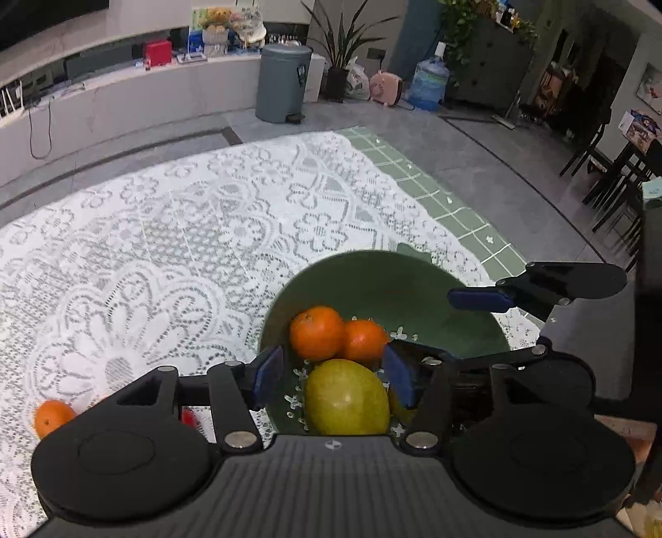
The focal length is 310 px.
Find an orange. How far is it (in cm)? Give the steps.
Pixel: (318, 329)
Edges: (289, 333), (344, 333)
Apparent size = 344 - 289 = 55 px
Real size ≈ 4.0 cm
Depth = focal length · real size / apparent size = 310 · 4.0 / 55 = 22.5 cm
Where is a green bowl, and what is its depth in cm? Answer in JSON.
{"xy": [398, 288], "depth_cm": 27.6}
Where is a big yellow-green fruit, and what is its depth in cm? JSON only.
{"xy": [346, 397], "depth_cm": 19.5}
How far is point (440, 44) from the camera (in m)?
1.744
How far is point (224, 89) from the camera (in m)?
1.328
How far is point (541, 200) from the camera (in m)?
1.596
